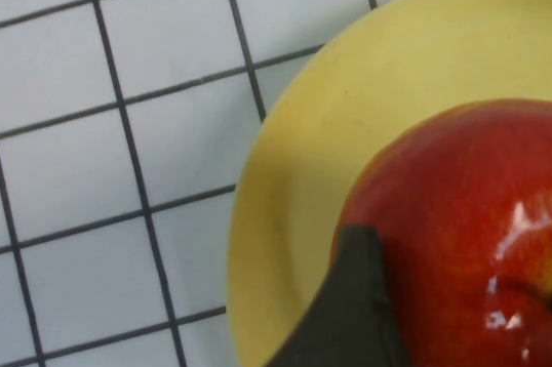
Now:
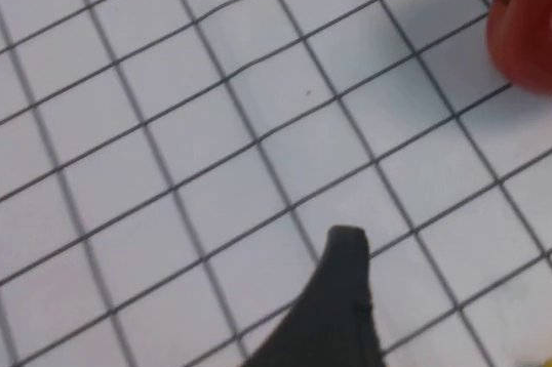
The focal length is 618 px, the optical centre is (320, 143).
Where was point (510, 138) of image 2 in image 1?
out of view
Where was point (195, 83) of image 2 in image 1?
out of view
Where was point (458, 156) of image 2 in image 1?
out of view
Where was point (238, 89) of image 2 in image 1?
out of view
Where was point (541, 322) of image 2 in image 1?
out of view
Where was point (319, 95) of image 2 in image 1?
out of view
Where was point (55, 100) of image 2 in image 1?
out of view
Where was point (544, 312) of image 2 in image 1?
out of view
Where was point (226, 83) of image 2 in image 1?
out of view
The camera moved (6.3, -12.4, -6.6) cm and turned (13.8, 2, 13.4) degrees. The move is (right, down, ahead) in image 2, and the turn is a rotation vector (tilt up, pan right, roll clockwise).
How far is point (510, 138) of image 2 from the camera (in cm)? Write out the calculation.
Same point in image 1: out of view, so can't triangulate
Depth by eye ≈ 32.3 cm
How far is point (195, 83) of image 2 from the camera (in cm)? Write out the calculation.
Same point in image 1: out of view, so can't triangulate
Depth by eye ≈ 35.2 cm
